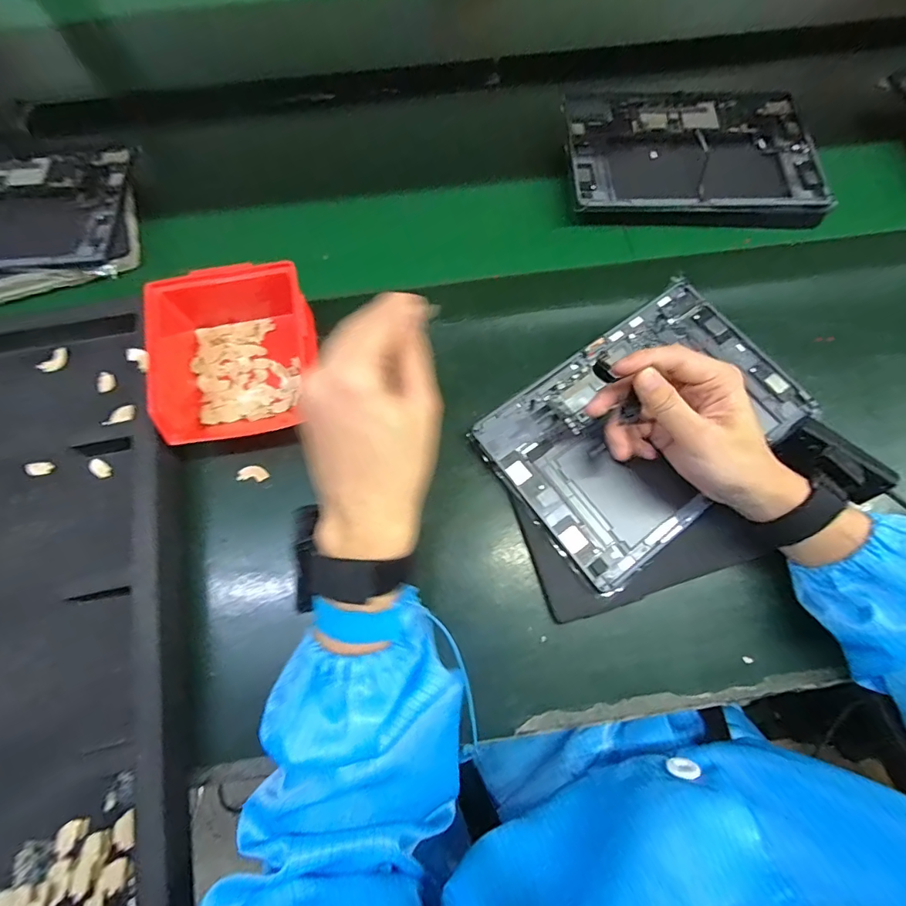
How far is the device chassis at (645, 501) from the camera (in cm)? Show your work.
Edge pixels: (533, 522), (745, 334)
True size: about 24.3 cm
Size in the image = sqrt((745 - 533)^2 + (522 - 334)^2) = 283 px
Focal length: about 450 px
Depth = focal length * true size / size in the image = 450 * 24.3 / 283 = 38.6 cm
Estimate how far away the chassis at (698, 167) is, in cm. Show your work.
Edge pixels: (569, 159), (820, 160)
True size: about 26.7 cm
Size in the image = sqrt((820 - 569)^2 + (160 - 159)^2) = 251 px
Depth = focal length * true size / size in the image = 450 * 26.7 / 251 = 47.9 cm
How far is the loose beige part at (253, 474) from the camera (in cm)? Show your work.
Edge pixels: (236, 474), (270, 476)
True size: about 2.9 cm
Size in the image = sqrt((270 - 236)^2 + (476 - 474)^2) = 34 px
Depth = focal length * true size / size in the image = 450 * 2.9 / 34 = 38.4 cm
